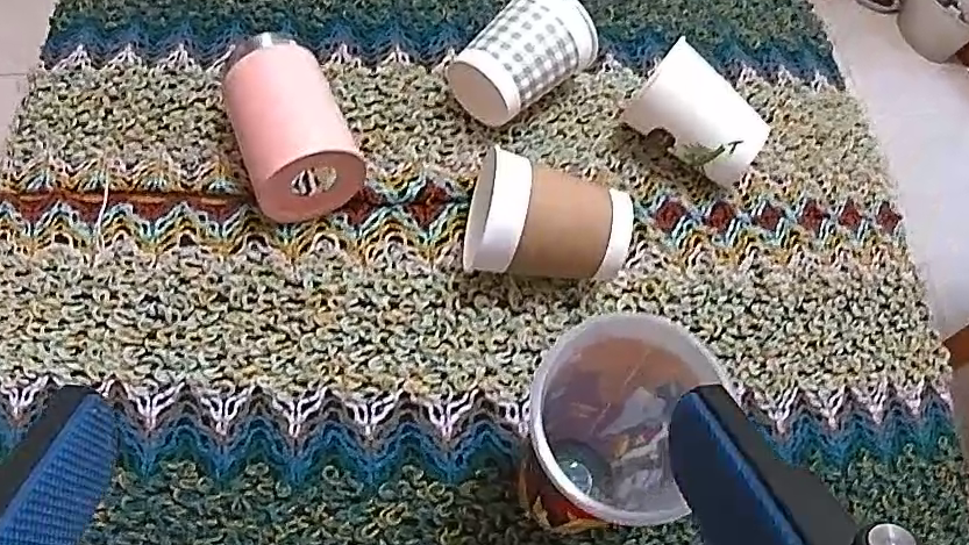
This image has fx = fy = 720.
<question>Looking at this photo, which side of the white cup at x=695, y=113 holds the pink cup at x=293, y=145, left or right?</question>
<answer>left</answer>
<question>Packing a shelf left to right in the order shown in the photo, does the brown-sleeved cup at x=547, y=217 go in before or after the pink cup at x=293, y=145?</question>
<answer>after</answer>
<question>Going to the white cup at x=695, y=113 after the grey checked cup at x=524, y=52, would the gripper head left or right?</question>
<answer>right</answer>
